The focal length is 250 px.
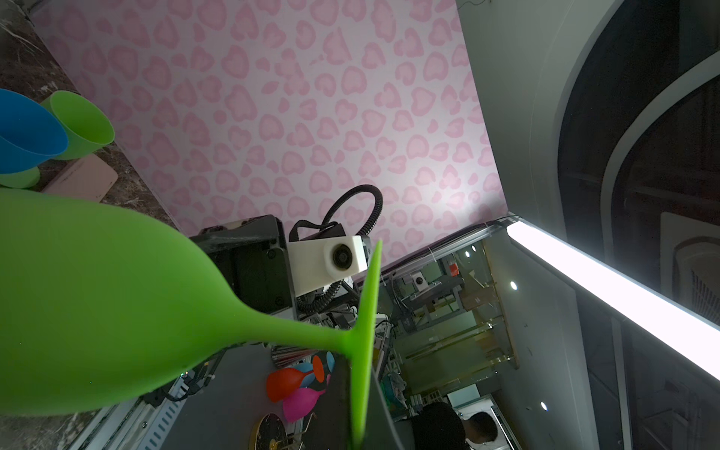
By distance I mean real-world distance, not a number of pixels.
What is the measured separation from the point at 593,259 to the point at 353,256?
63.1 centimetres

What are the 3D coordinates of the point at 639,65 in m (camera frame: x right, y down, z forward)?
(1.750, -0.900, 1.523)

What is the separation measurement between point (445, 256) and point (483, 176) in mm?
268

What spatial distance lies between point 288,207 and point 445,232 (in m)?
0.53

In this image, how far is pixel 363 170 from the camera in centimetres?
78.1

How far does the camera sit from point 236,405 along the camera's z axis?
2.169 ft

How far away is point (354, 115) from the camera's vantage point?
72.8 cm

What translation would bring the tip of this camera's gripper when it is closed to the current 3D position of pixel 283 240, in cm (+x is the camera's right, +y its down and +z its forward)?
(-6.2, -3.7, 14.1)

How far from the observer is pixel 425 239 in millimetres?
856

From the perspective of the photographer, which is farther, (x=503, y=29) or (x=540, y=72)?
(x=503, y=29)

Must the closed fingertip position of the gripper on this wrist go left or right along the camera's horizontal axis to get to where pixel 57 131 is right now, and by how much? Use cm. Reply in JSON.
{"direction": "left", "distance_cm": 42.0}

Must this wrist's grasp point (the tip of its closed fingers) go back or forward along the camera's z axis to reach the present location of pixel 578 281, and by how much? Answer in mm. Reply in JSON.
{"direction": "forward", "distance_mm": 432}

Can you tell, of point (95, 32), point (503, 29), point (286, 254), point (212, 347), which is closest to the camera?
point (212, 347)

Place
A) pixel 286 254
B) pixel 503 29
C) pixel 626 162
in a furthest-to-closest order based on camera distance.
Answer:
pixel 503 29 → pixel 626 162 → pixel 286 254

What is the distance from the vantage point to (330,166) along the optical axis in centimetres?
77.3

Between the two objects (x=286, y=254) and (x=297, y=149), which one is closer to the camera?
(x=286, y=254)

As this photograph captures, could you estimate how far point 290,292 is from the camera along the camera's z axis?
0.23 meters

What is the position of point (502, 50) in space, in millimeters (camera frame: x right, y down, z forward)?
(1225, -1315, 2023)

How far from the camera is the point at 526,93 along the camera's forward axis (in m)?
2.00

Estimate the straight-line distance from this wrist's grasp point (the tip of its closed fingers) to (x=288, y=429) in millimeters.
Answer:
936

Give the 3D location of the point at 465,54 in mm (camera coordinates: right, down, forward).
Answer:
(316, -438, 690)

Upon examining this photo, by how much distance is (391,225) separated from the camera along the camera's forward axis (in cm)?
84.0

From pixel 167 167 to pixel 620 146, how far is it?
2262 millimetres

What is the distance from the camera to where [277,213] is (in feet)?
2.66

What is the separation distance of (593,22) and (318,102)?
69.00 inches

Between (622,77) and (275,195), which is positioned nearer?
(275,195)

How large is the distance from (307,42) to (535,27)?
6.237 feet
